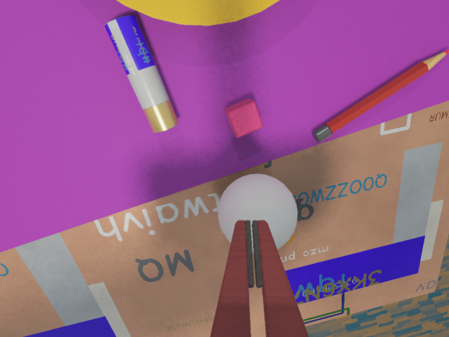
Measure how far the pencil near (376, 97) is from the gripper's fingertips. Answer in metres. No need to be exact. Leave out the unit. 0.14
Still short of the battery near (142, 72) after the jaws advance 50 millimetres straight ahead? Yep.
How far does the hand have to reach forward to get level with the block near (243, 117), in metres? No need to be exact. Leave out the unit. 0.08
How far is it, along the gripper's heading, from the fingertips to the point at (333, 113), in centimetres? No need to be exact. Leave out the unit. 10
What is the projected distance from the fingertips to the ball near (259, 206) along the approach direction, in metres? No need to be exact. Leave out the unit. 0.03
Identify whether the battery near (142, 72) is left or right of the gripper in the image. left
